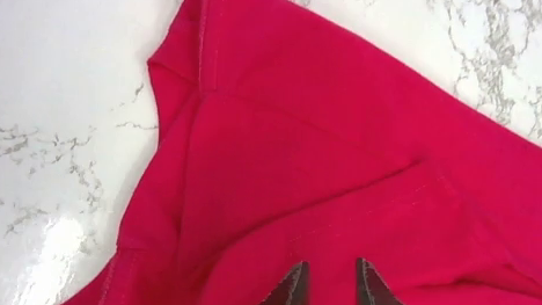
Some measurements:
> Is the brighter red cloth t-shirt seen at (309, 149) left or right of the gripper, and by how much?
0.5 in to the left
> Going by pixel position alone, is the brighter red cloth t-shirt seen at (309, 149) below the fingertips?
no
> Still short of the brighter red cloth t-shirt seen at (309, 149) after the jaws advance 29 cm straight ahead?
no
